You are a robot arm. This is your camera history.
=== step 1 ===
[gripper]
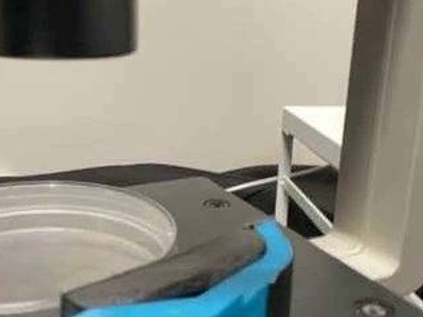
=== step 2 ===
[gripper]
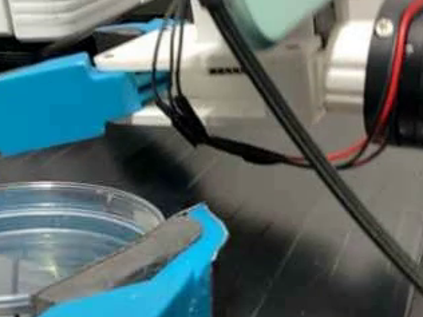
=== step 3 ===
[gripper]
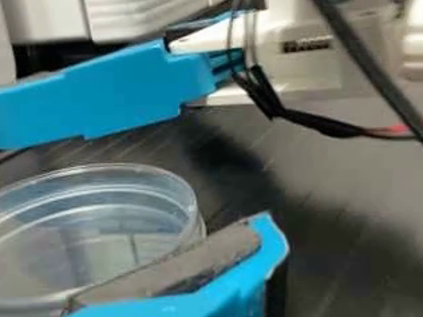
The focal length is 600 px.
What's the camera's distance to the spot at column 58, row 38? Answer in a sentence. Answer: The distance from the camera to the spot at column 58, row 38 is 43.3 cm.
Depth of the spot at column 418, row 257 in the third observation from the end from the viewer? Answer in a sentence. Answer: The range from the camera to the spot at column 418, row 257 in the third observation from the end is 24.6 cm.
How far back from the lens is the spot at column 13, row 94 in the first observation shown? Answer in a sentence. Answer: Relative to the camera, the spot at column 13, row 94 in the first observation shown sits at a depth of 97.3 cm.
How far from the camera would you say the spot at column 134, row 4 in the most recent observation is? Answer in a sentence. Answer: The camera is separated from the spot at column 134, row 4 in the most recent observation by 41.6 cm.
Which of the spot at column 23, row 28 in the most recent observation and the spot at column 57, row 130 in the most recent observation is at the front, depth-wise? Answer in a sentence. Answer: From the camera's viewpoint, the closer of the spot at column 23, row 28 in the most recent observation and the spot at column 57, row 130 in the most recent observation is the spot at column 57, row 130 in the most recent observation.
